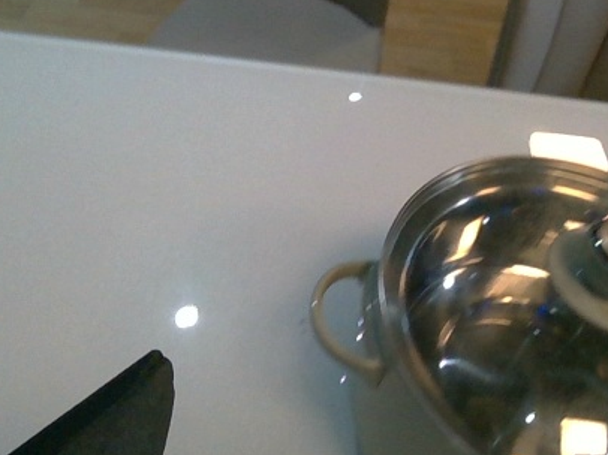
Q1. Depth of the spot at pixel (184, 145) minus depth of the spot at pixel (240, 339)? (in centimeters)
A1. Around 14.6 cm deeper.

Q2. Depth of the spot at pixel (292, 421) minus depth of the spot at pixel (589, 285)? (in centimeters)
A2. Around 12.5 cm deeper.

Q3. Depth of the spot at pixel (604, 83) minus depth of the spot at pixel (264, 386)? (in centimeters)
A3. Around 69.9 cm deeper.

Q4. Give me the range from the camera to the spot at pixel (270, 403). (in centimeters)
A4. I'd estimate 42.5 cm.

Q5. How far from the spot at pixel (604, 83) is the spot at pixel (292, 421)? (in centimeters)
A5. My estimate is 102.3 cm.

